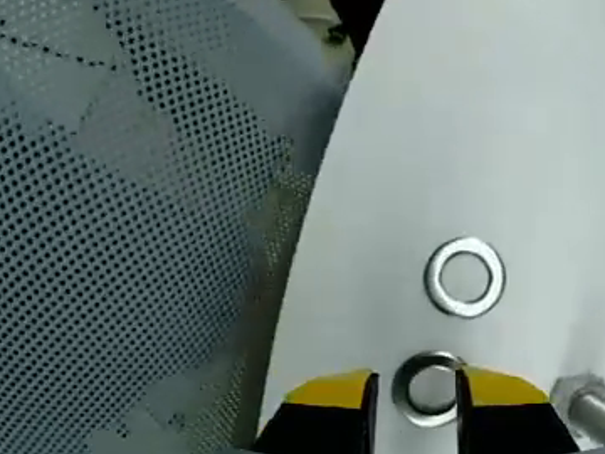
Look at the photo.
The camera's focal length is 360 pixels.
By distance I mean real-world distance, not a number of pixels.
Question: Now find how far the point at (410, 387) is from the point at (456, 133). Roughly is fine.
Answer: Approximately 12cm.

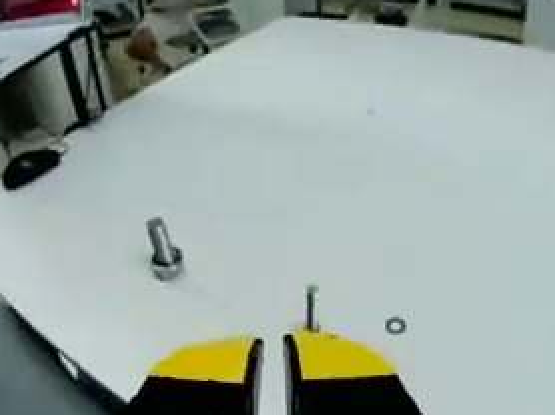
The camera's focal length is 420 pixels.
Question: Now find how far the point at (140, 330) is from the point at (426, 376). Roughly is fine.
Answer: Approximately 27cm.

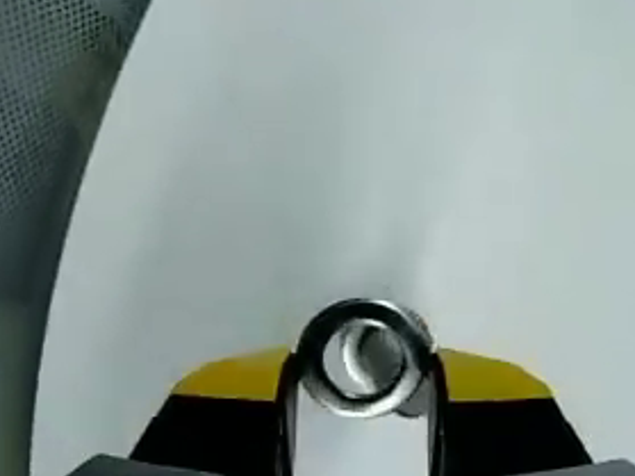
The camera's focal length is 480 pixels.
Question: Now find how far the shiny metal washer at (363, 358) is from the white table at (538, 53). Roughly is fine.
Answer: Approximately 17cm.

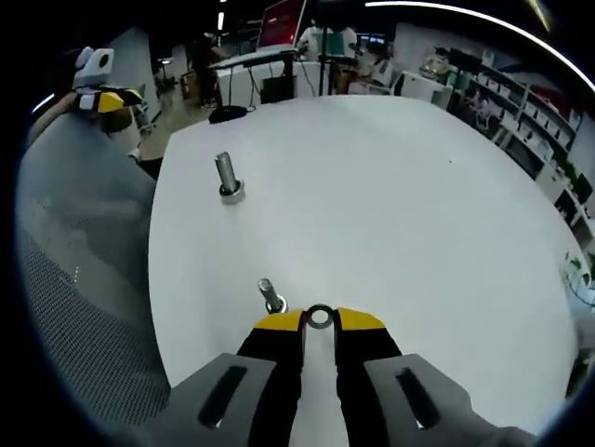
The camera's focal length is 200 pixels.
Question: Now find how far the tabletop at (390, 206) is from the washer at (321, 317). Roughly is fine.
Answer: Approximately 18cm.

